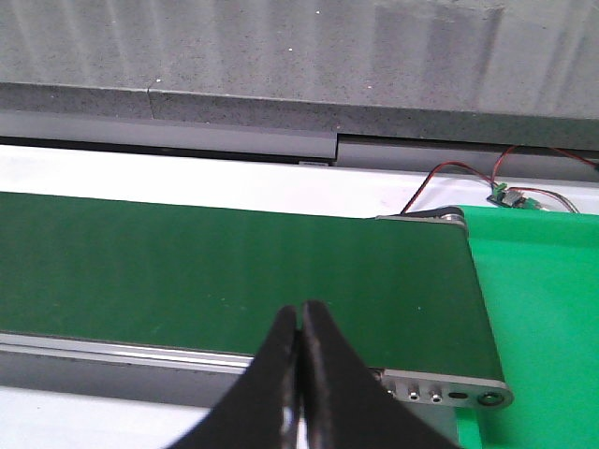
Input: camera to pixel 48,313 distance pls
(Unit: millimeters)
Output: Estimated at 324 millimeters.
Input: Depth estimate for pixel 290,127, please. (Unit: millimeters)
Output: Its depth is about 547 millimeters.
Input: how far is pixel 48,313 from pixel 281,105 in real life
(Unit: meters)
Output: Somewhere around 0.324 meters.
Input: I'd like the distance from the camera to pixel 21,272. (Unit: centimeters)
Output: Approximately 35.2 centimeters.
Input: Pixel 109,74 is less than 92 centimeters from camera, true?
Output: Yep.
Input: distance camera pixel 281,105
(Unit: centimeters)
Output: It's roughly 53.1 centimeters from the lens.
